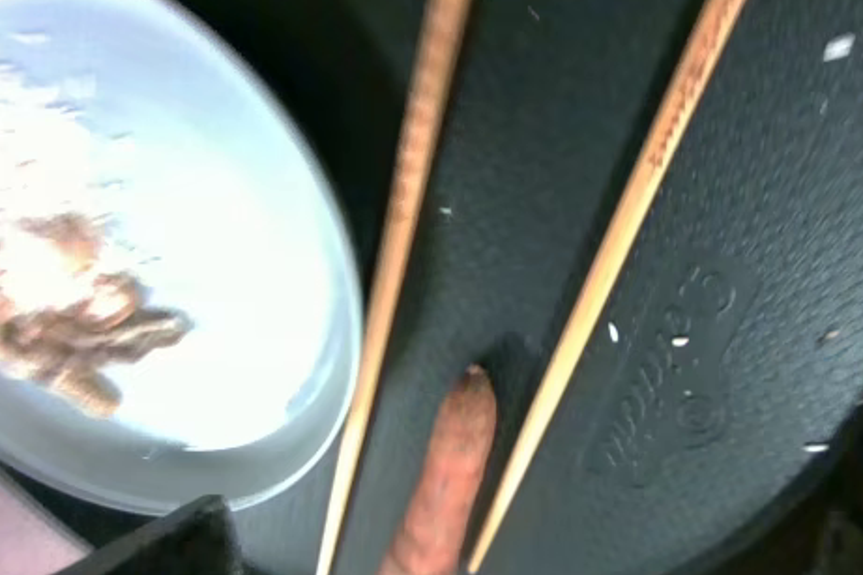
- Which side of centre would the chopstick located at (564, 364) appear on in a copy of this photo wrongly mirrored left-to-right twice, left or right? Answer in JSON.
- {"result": "right"}
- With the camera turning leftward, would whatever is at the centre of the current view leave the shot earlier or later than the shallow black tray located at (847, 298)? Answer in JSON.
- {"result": "later"}
